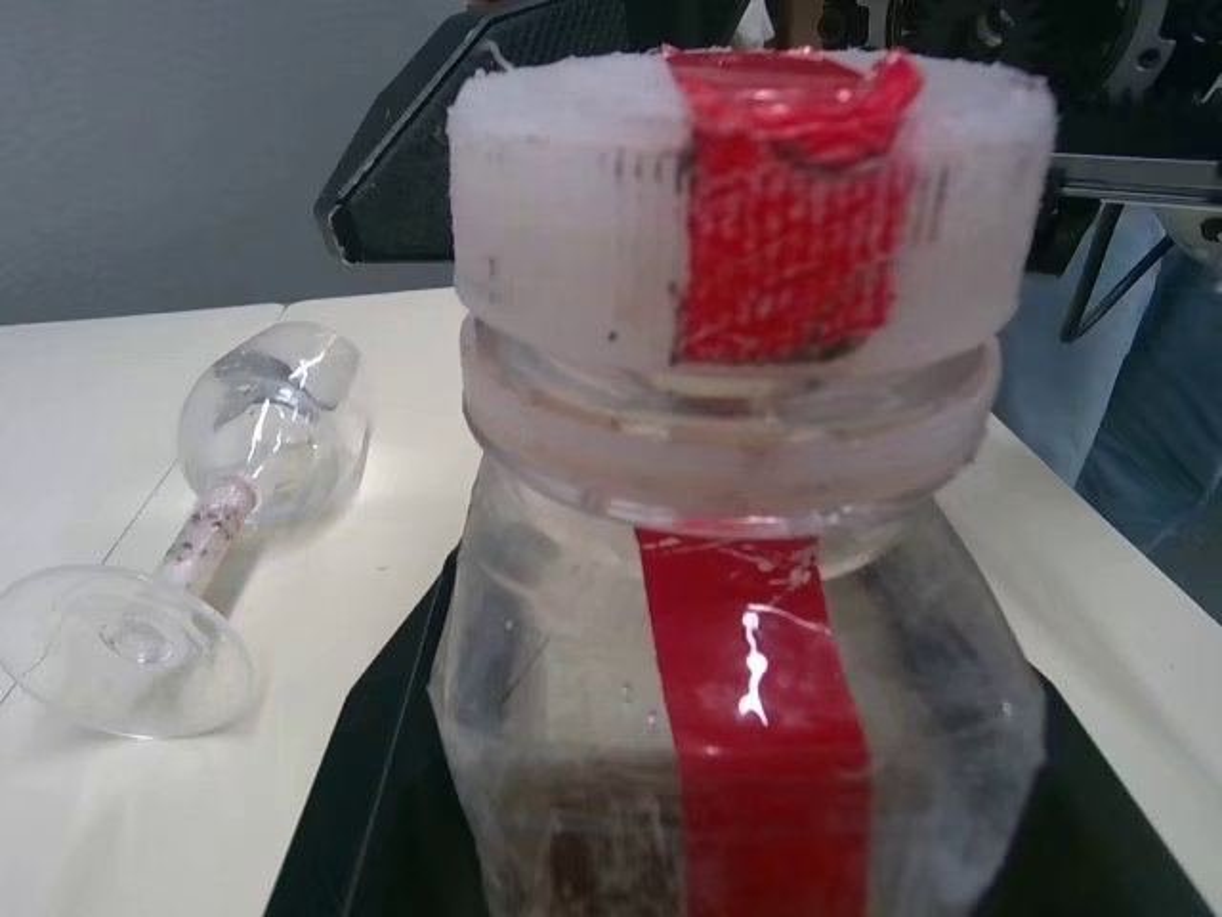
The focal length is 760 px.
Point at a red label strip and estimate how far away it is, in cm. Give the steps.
Location: (799, 191)
Endpoints: (692, 208), (904, 208)
Apparent size = 904 - 692 = 212 px
True size ≈ 1.8 cm
Distance = focal length × true size / apparent size = 760 × 1.8 / 212 = 6.5 cm
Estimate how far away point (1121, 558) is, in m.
0.280
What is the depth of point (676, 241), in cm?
6.2
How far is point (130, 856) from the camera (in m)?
0.198
